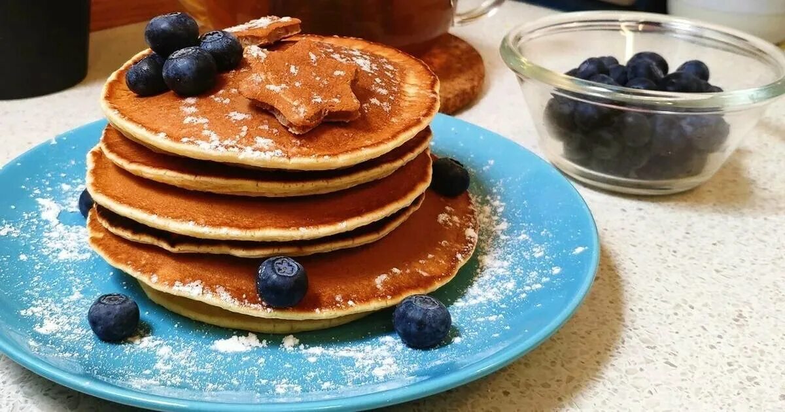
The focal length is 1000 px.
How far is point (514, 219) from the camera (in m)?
0.33
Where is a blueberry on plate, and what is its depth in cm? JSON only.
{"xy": [421, 321], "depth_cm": 26.0}
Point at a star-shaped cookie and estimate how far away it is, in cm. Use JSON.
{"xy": [302, 87], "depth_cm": 27.9}
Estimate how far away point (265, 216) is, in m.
0.27
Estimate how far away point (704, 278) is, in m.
0.32
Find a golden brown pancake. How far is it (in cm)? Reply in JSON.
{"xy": [326, 272], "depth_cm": 27.9}
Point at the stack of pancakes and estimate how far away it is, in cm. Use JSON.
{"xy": [279, 196], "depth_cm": 27.5}
